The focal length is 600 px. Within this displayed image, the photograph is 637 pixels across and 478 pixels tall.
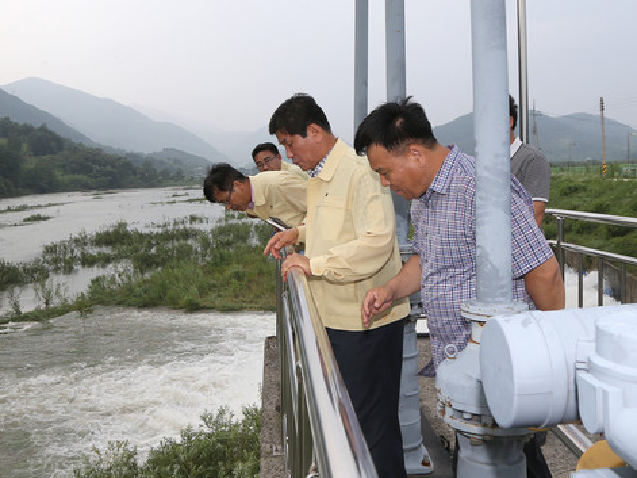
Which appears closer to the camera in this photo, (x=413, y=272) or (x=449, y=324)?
(x=449, y=324)

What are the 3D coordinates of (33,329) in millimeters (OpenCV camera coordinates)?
(-5733, 1821, 11801)

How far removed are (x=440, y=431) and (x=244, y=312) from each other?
30.0 ft

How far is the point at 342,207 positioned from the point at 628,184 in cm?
2018

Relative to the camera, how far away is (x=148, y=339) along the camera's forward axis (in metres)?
10.5

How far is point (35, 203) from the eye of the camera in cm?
6518

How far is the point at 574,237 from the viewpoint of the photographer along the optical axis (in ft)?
51.1

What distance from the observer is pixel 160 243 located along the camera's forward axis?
24.0m

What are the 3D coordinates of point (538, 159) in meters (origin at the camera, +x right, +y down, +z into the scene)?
(1.19, -0.43, 3.29)

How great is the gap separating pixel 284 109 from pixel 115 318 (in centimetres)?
1070

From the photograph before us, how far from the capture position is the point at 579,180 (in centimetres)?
2656

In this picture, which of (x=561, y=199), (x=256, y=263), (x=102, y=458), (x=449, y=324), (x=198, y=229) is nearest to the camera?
(x=449, y=324)

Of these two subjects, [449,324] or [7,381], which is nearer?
[449,324]

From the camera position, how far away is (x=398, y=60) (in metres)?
2.84

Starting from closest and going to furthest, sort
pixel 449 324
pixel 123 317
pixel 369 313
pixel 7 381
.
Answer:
pixel 449 324, pixel 369 313, pixel 7 381, pixel 123 317

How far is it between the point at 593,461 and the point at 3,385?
31.0 ft

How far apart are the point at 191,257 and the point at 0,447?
12.8 m

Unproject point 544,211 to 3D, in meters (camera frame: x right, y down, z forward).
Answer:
(1.28, -0.15, 3.46)

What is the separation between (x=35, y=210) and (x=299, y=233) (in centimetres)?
5765

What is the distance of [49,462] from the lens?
20.3 feet

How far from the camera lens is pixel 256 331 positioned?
1056 centimetres

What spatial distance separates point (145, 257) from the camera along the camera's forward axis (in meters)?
19.9
